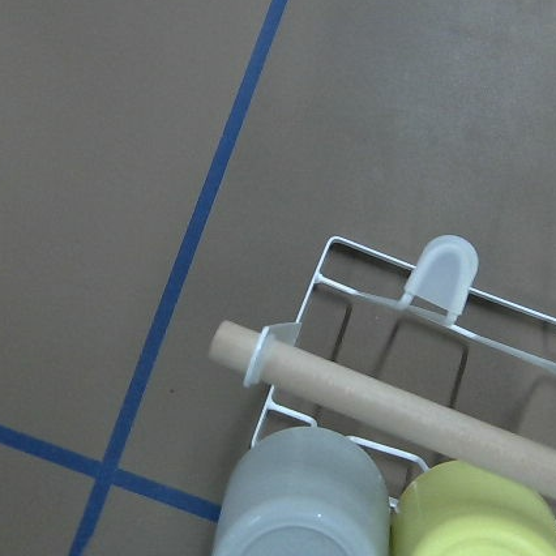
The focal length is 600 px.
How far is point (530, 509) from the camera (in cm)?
21.3
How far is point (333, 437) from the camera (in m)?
0.247
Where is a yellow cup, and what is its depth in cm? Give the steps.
Location: (460, 509)
Edges: (398, 508), (548, 508)
Size in pixels = 548 - 398 = 150 px
Physical size: about 5.5 cm
Distance = focal length * physical size / size in pixels = 600 * 5.5 / 150 = 22.0 cm
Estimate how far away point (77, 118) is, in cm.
38.6
